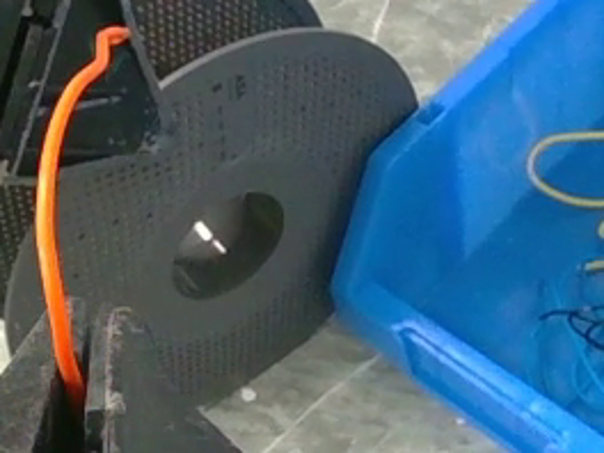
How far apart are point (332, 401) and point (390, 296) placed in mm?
69

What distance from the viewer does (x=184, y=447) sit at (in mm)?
90

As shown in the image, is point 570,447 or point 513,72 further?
point 513,72

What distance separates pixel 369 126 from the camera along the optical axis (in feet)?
1.358

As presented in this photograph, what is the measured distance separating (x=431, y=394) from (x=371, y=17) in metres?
0.258

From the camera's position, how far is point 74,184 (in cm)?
33.3

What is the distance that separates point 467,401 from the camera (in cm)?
43.2

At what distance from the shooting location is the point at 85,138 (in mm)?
304

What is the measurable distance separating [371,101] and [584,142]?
0.175m

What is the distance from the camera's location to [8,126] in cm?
26.0

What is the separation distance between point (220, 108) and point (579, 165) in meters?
0.242

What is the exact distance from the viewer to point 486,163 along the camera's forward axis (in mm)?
473

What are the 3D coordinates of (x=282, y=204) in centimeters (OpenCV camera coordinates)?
(-0.9, -0.9, 40.9)

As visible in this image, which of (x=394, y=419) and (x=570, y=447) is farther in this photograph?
(x=394, y=419)

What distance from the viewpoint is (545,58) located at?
464 millimetres

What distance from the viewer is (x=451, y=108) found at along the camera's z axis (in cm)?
42.3

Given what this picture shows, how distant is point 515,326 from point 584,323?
2.9cm

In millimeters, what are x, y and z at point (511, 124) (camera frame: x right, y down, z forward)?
(93, -47, 472)

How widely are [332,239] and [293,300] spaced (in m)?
0.036

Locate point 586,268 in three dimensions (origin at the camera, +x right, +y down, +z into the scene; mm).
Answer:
(130, 19, 493)
